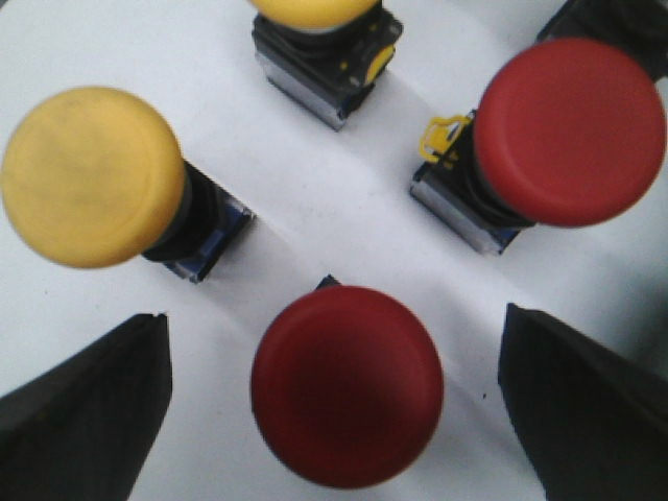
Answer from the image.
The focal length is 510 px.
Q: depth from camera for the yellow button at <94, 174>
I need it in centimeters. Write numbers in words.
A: Eleven centimetres.
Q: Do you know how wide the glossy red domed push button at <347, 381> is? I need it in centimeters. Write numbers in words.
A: Four centimetres.
